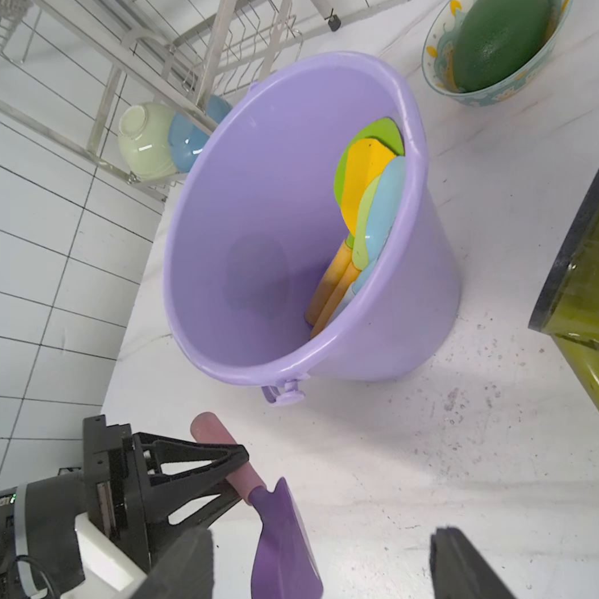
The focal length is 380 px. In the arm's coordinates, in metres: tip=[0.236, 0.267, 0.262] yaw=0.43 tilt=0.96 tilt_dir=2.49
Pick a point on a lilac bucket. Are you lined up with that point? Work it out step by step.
Lilac bucket: at (264, 367)
Spot straight below the gripper: (504, 503)
Error right in the picture ≈ -0.083 m
Error up in the picture ≈ 0.069 m
Picture right, in the arm's axes = (cos(yaw), sin(yaw)) = (cos(0.43), sin(0.43)) = (0.909, 0.417)
Picture up, in the arm's axes = (-sin(yaw), cos(yaw)) = (-0.417, 0.909)
Move = error right · picture right + error up · picture up = -0.083 · (0.909, 0.417) + 0.069 · (-0.417, 0.909) = (-0.104, 0.028) m
Target = tip + move = (0.236, 0.267) + (-0.104, 0.028) = (0.132, 0.295) m
Length of the move = √((-0.104)² + 0.028²) = 0.108 m
Lined up (within 0.02 m)? 0.108 ≥ 0.02, so no
